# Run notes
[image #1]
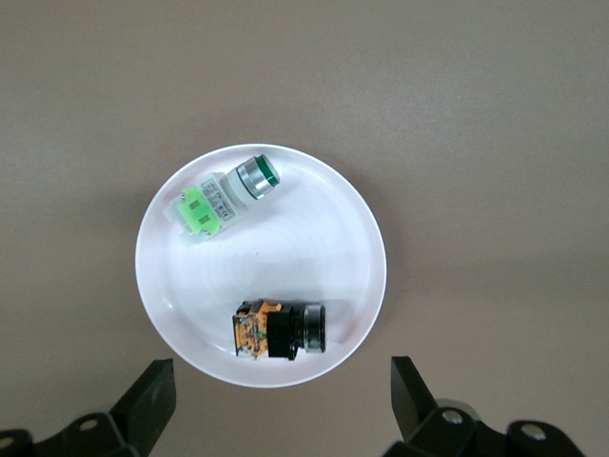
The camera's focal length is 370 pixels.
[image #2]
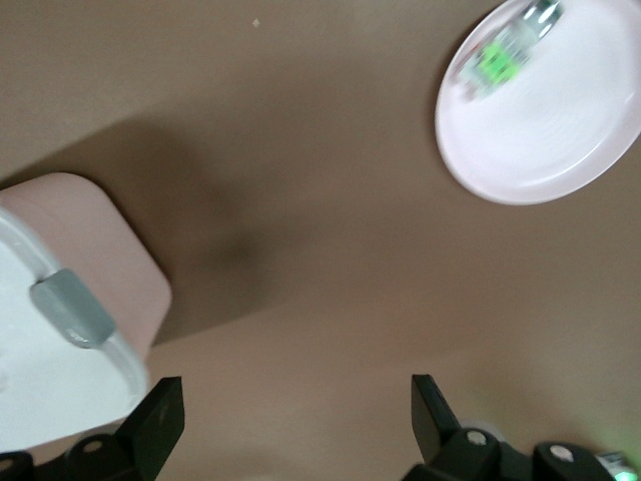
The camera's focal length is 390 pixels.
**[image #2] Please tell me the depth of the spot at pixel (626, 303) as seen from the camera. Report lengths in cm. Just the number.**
45.0

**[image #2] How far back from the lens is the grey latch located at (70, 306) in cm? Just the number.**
29.0

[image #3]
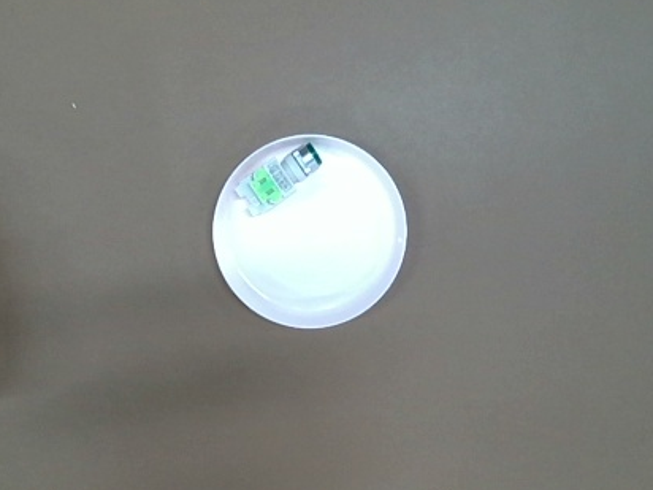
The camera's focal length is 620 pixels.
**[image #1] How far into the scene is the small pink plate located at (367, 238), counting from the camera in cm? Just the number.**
26.9

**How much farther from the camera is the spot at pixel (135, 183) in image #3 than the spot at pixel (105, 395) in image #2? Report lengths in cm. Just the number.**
26.1

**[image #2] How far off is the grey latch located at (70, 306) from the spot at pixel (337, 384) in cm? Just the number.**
35.2

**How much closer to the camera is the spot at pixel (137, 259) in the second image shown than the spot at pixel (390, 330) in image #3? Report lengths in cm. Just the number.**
20.6

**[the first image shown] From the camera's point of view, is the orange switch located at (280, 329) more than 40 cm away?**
Nope.

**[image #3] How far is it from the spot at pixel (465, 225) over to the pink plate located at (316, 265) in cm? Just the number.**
14.9

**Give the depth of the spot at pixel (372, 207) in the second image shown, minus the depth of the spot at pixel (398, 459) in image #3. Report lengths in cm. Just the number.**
-21.7

